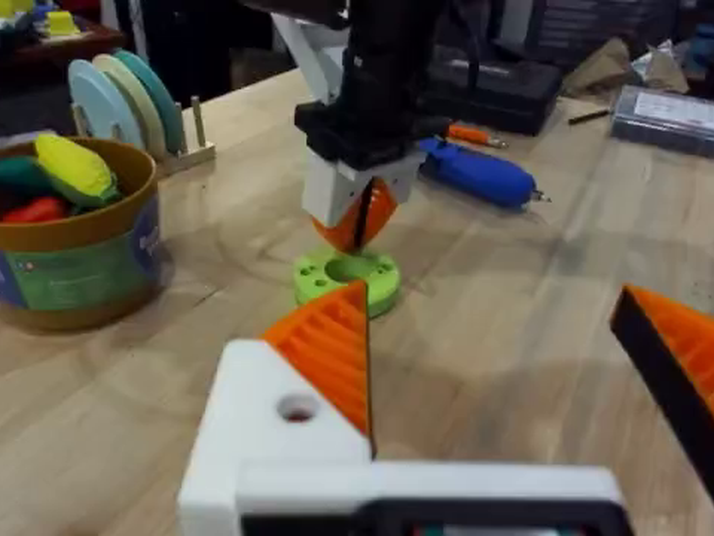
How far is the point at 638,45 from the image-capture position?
1.313 meters

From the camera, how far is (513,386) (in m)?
0.382

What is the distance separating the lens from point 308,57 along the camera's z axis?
0.392 m

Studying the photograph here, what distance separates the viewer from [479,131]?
2.398 ft

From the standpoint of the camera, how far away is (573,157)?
2.343ft

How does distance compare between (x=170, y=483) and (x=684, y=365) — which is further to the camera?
(x=170, y=483)

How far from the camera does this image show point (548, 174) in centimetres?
66.7

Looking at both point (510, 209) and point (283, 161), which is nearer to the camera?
point (510, 209)

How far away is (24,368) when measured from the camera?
1.220 ft

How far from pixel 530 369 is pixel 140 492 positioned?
26.9 centimetres

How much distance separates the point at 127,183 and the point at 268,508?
39.9cm

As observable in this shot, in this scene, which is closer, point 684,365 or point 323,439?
point 323,439

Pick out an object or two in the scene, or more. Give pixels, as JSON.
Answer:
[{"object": "green disc", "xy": [347, 277]}]

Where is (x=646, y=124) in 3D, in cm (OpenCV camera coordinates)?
(40.4, -20.0, 75.0)

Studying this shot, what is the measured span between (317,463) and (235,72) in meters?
3.230

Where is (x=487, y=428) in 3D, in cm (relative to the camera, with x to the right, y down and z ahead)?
(8.5, 10.4, 35.0)

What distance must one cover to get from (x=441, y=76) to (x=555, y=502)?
2.488ft

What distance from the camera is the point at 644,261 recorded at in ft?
1.715
